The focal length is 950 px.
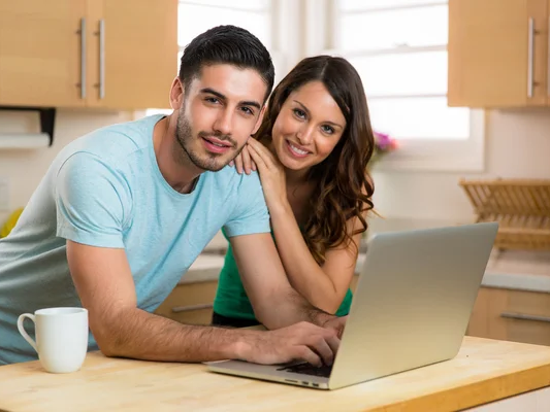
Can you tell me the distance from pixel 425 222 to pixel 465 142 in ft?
1.28

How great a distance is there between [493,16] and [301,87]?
54.6 inches

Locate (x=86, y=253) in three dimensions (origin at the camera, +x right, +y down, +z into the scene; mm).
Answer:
(-335, 85, 1673)

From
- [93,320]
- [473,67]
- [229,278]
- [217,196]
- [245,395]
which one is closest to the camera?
[245,395]

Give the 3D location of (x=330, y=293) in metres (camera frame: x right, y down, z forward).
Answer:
(0.14, 0.22, 2.41)

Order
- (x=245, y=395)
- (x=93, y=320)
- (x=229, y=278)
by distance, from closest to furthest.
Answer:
(x=245, y=395) < (x=93, y=320) < (x=229, y=278)

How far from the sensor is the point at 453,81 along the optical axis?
3.71m

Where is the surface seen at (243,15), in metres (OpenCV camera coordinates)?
(-0.15, -0.89, 4.41)

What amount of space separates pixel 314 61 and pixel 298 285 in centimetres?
62

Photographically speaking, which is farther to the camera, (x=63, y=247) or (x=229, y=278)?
(x=229, y=278)

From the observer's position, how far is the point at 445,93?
4.17 m

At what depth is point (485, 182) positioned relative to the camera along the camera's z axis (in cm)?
379

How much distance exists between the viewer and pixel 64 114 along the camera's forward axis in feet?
12.4

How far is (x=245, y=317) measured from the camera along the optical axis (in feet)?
8.37

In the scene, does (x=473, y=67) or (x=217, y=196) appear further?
(x=473, y=67)

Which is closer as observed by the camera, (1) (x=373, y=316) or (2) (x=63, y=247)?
(1) (x=373, y=316)

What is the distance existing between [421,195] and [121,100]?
1429 mm

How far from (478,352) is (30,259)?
93 cm

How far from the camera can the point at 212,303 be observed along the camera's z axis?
3492 mm

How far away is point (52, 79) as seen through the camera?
11.0 feet

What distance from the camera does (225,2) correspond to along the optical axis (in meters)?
4.34

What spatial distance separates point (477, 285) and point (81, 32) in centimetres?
216

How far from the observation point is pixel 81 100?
11.3 feet
